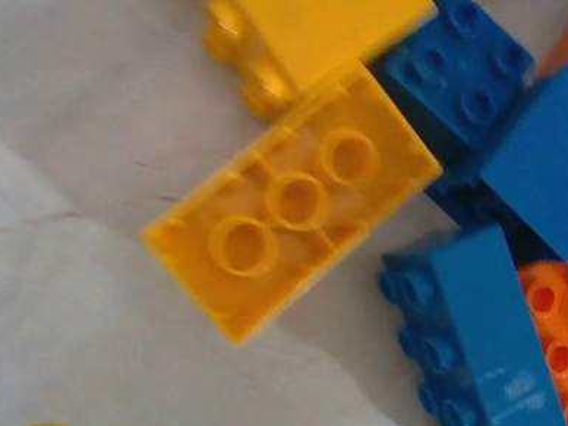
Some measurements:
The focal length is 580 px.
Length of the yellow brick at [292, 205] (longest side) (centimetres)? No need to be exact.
6 cm
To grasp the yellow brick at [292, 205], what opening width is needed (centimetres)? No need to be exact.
3 cm
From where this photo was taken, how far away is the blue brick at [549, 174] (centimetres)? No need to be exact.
14 cm
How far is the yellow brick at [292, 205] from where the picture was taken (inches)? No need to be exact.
5 in
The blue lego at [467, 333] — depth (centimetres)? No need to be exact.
13 cm
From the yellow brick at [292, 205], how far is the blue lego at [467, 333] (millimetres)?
49 mm
